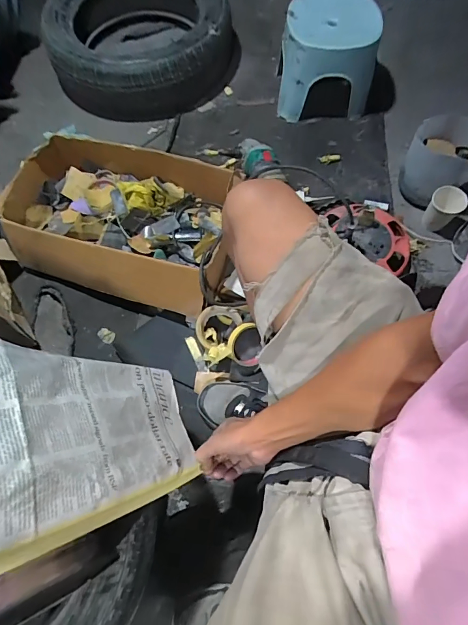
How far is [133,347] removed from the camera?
2.856 ft

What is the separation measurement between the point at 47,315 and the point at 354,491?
775 mm

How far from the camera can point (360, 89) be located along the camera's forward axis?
1021mm

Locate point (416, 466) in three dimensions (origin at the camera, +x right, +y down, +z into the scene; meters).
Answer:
(0.148, 0.125, 0.320)

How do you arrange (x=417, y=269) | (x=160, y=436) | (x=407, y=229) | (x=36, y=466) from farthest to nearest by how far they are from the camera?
1. (x=407, y=229)
2. (x=417, y=269)
3. (x=160, y=436)
4. (x=36, y=466)

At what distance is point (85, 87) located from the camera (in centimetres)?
103.3

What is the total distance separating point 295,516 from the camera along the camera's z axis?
41.4 cm

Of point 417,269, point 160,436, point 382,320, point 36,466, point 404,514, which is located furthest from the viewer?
point 417,269

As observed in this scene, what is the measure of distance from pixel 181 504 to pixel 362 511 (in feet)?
1.442

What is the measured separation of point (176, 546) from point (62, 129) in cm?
109.9

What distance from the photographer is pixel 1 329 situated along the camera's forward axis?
0.734m

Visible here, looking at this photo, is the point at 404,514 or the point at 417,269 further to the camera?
the point at 417,269

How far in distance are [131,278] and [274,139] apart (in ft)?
1.915

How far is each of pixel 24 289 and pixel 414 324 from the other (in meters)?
0.866

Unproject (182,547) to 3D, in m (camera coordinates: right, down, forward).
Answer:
(-0.089, 0.403, 0.663)

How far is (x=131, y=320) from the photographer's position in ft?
2.842

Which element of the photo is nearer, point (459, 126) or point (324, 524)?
point (324, 524)

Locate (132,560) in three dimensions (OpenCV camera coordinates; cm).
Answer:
(-14.9, 36.4, 56.5)

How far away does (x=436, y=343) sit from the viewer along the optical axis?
12.75 inches

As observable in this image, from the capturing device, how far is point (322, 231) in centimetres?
47.3

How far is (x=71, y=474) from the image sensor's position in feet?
1.295

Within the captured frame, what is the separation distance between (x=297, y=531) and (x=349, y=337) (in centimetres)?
21.7

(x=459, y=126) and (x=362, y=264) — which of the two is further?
(x=459, y=126)
